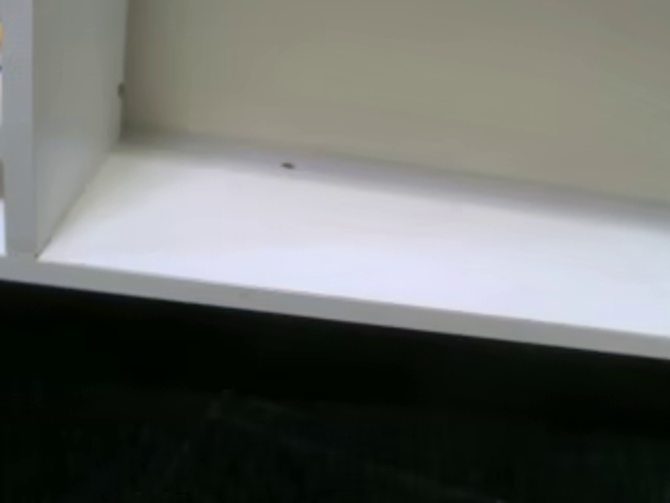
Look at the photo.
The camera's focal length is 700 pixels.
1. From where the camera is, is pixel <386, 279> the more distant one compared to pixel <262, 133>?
No
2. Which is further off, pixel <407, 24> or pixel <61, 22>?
Pixel <407, 24>
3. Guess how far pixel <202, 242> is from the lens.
~34.7 cm
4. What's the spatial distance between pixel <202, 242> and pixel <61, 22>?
~11.8 cm
